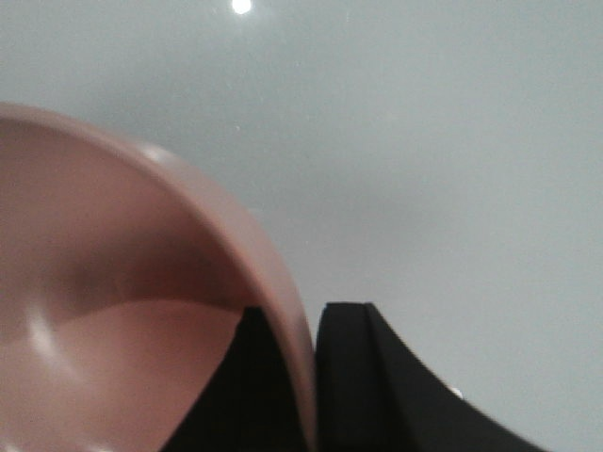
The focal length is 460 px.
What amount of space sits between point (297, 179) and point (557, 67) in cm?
14.6

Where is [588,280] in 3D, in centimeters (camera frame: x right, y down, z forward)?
(14.2, 3.2, 23.0)

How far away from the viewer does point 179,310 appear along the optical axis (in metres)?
0.157

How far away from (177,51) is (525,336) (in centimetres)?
23.8

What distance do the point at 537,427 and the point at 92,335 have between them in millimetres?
206

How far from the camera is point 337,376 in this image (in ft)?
0.289

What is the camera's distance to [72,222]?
5.66 inches

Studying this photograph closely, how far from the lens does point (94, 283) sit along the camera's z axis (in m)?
0.156

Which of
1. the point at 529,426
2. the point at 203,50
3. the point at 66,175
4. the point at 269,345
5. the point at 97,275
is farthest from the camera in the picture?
the point at 203,50

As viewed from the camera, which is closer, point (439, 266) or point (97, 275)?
point (97, 275)

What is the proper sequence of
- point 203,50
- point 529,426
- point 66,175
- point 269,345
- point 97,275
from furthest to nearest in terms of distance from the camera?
point 203,50, point 529,426, point 97,275, point 66,175, point 269,345

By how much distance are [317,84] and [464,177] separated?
92 millimetres

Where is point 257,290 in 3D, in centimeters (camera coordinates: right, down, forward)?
(-1.6, 2.9, 17.8)

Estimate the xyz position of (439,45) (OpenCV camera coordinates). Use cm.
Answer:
(7.5, -9.0, 24.9)

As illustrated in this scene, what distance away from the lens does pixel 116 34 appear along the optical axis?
0.268 meters

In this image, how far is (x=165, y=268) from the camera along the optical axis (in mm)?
156

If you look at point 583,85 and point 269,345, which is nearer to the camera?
point 269,345

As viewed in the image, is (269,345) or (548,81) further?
(548,81)

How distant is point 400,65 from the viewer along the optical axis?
0.820 feet

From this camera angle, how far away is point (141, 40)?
0.872 ft

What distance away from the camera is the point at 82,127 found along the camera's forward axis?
0.245m

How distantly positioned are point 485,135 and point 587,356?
119 millimetres

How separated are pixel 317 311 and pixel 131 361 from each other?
0.351 feet
